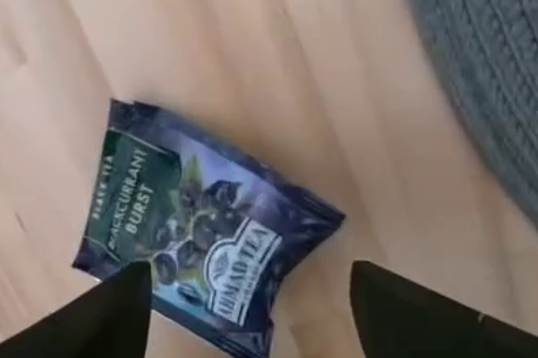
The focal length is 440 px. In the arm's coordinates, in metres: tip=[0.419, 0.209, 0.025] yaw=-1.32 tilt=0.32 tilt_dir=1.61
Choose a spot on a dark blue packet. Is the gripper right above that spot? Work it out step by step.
Dark blue packet: at (200, 247)
Where the gripper would land: (265, 262)
Offset right in the picture ≈ -0.019 m
Offset up in the picture ≈ 0.002 m
Picture right, in the arm's axes = (cos(yaw), sin(yaw)) = (cos(-1.32), sin(-1.32)) = (0.248, -0.969)
Picture up, in the arm's axes = (-sin(yaw), cos(yaw)) = (0.969, 0.248)
Move = offset right × picture right + offset up × picture up = -0.019 × (0.248, -0.969) + 0.002 × (0.969, 0.248) = (-0.003, 0.019) m
Goal = tip + move = (0.419, 0.209) + (-0.003, 0.019) = (0.416, 0.228) m
Distance to move = √((-0.003)² + 0.019²) = 0.019 m
Lined up (within 0.02 m)? 0.019 < 0.02, so yes
